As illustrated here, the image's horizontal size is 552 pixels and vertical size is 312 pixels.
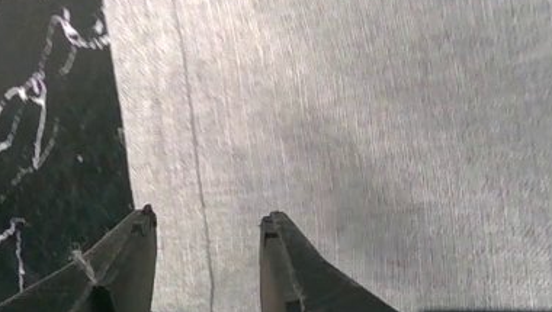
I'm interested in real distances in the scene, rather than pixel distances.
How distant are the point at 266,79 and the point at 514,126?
0.077 m

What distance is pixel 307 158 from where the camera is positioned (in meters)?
0.206

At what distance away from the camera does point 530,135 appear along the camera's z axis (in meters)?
0.179

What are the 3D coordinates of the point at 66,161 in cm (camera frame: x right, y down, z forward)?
(-8.9, 0.2, 26.0)

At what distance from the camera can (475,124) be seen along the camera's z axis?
0.607 ft

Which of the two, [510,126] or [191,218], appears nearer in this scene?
[510,126]

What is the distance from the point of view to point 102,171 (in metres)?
0.253

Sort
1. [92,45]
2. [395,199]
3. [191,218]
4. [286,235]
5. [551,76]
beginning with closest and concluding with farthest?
[286,235] < [551,76] < [395,199] < [191,218] < [92,45]

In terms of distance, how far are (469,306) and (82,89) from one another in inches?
6.53

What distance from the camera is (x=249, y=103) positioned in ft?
0.692

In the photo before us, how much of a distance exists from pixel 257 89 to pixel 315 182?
0.036m

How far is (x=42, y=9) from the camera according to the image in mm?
256

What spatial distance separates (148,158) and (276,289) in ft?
0.427

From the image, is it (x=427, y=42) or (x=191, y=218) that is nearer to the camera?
(x=427, y=42)

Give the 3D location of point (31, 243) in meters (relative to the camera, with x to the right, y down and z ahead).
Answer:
(-0.110, 0.039, 0.275)

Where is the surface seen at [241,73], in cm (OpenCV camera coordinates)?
(-1.2, -2.8, 21.1)

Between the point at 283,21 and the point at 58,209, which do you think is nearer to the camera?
the point at 283,21

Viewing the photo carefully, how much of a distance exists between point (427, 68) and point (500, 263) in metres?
0.060

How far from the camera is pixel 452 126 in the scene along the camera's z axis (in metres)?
0.188

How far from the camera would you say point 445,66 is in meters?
0.187

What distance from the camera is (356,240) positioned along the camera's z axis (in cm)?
20.3

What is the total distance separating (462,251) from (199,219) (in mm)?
89

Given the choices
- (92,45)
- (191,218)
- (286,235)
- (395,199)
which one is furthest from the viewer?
(92,45)
